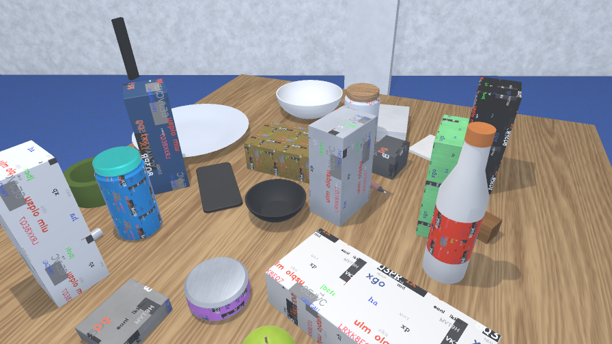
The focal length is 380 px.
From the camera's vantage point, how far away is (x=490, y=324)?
18.86 inches

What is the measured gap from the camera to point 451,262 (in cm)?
50.7

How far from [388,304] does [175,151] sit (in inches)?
17.95

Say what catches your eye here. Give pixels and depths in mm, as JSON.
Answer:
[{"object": "box", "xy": [47, 223], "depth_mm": 460}, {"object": "phone", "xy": [218, 188], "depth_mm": 714}]

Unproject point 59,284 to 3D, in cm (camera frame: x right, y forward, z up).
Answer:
(-32.5, 49.9, -14.8)

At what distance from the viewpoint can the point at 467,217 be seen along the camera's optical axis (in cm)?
46.2

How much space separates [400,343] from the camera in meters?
0.395

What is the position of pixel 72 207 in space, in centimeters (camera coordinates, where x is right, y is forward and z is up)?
(-29.4, 47.7, -4.4)

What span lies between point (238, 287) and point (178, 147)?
0.307 metres

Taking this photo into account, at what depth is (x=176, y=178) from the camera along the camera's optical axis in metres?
0.713

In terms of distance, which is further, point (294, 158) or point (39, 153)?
point (294, 158)

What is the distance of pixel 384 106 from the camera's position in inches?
37.11

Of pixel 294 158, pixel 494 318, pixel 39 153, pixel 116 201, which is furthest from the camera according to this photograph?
pixel 294 158

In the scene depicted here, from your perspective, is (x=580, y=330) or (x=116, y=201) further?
(x=116, y=201)

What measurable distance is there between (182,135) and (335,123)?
1.528ft

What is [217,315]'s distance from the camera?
480 millimetres

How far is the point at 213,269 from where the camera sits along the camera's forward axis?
1.691ft

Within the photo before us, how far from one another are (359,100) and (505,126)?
255mm
